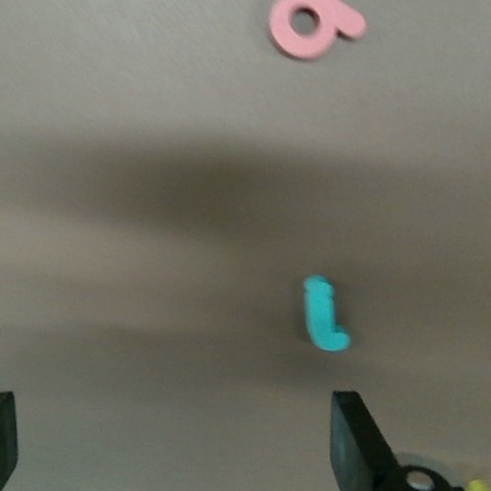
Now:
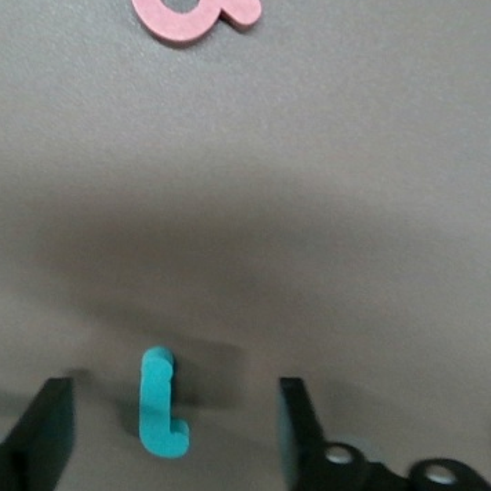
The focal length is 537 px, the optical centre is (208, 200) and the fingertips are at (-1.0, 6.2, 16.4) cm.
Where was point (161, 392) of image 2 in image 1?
[324, 305]
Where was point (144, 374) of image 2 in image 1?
[310, 293]
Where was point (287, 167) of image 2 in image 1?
[393, 133]
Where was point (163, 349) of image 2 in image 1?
[321, 276]
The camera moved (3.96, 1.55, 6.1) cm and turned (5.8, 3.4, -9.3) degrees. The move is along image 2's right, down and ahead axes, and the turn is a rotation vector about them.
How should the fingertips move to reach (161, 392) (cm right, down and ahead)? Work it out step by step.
In image 1: (324, 305)
Lens distortion: small
With the camera's turn undone = (324, 305) rotated by (-5.8, -3.4, 9.3) degrees = (271, 376)
Parallax in x = 271 − 161 = 110 px
Pixels from centre = 271 − 208 = 63 px
Depth = (focal length × move right − pixels from centre × move ahead) / parallax = (537 × 3.96 − 63 × 6.1) / 110 = (2126.52 − 384.3) / 110 = 1742.22 / 110 = 15.8 cm
Right of the camera = (x − centre x) × depth / focal length = (161 − 208) × 15.8 / 537 = -1.4 cm
Down from the camera = (y − centre y) × depth / focal length = (392 − 200) × 15.8 / 537 = 5.6 cm
Offset = (right, down, depth) − fingertips = (-1.4, 5.6, 15.8) − (-1.0, 6.2, 16.4) = (-0.4, -0.6, -0.6) cm
Between the fingers? yes
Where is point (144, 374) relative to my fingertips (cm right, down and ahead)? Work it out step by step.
In image 1: (310, 293)
Lens distortion: small
With the camera's turn undone = (310, 293) rotated by (-5.8, -3.4, 9.3) degrees = (258, 362)
Parallax in x = 258 − 144 = 114 px
Pixels from centre = 258 − 208 = 50 px
Depth = (focal length × move right − pixels from centre × move ahead) / parallax = (537 × 3.96 − 50 × 6.1) / 114 = (2126.52 − 305) / 114 = 1821.52 / 114 = 16.0 cm
Right of the camera = (x − centre x) × depth / focal length = (144 − 208) × 16.0 / 537 = -1.9 cm
Down from the camera = (y − centre y) × depth / focal length = (374 − 200) × 16.0 / 537 = 5.2 cm
Offset = (right, down, depth) − fingertips = (-1.9, 5.2, 16.0) − (-1.0, 6.2, 16.4) = (-0.9, -1.0, -0.4) cm
Between the fingers? maybe
